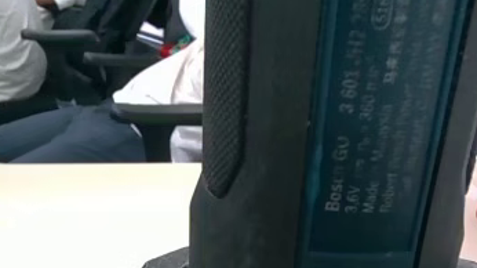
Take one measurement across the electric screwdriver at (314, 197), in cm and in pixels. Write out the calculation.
True span ≈ 3.2 cm
Opposite edges: (195, 191), (462, 205)
Apparent span = √((462 - 195)² + (205 - 191)²) = 267 px
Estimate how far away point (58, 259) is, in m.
0.452
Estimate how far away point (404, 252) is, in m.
0.063
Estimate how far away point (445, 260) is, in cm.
6.8
